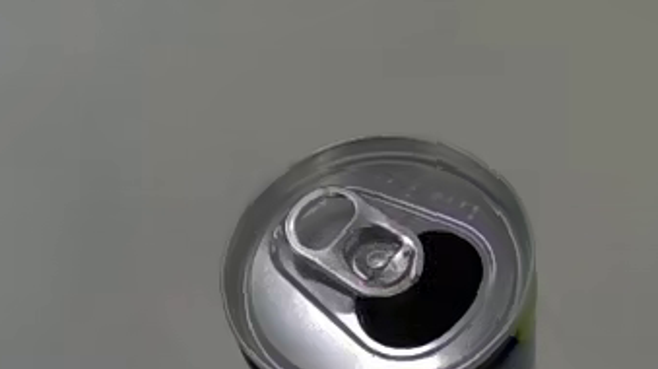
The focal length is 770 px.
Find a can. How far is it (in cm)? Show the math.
Position in the image: (394, 321)
Opposite edges: (245, 356), (532, 356)
Span in the image = 532 - 245 = 287 px
Actual span: about 4.7 cm
Depth = focal length * actual span / span in the image = 770 * 4.7 / 287 = 12.6 cm
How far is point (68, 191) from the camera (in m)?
0.278
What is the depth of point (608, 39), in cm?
30.8
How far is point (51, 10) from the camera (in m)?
0.357
